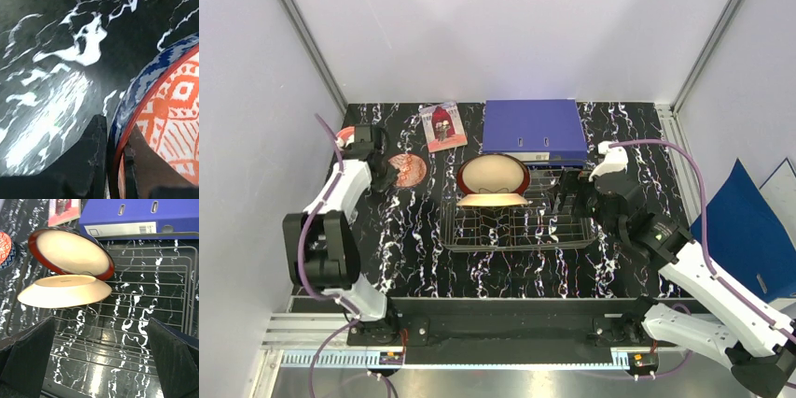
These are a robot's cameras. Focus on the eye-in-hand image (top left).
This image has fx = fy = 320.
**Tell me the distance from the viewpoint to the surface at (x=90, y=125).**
That's 13.0 cm.

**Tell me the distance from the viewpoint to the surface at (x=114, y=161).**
That's 11.0 cm.

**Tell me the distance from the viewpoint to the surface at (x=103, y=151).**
That's 10.7 cm.

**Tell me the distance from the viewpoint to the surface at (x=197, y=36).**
That's 11.7 cm.

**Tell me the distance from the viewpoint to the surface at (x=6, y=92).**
That's 24.6 cm.

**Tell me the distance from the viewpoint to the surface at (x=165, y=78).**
That's 10.7 cm.

